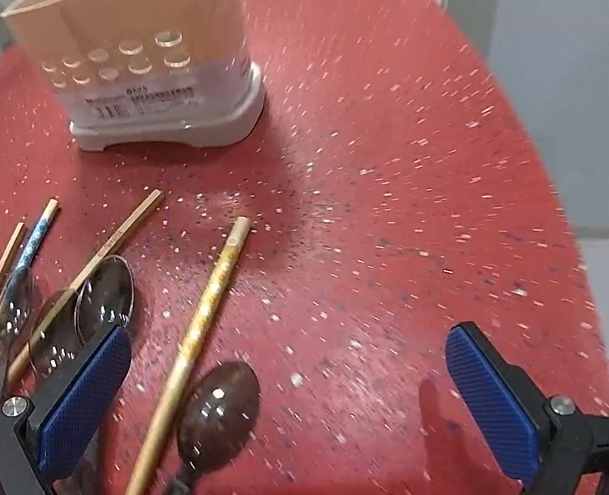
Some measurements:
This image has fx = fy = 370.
Does point (376, 85) lie farther from the camera than point (499, 432)? yes
Does point (369, 335) lie farther from the camera than point (334, 145)? no
What is the depth value of point (271, 290)? [inches] Roughly is fine. Don't use digits. seven inches
Give the depth of point (202, 96) relative to the camera. [inches] Roughly is fine. Don't use digits. eight inches
What's the length of the vector from point (202, 96) to point (289, 282)? [inches] Roughly is fine. Don't use digits. five inches
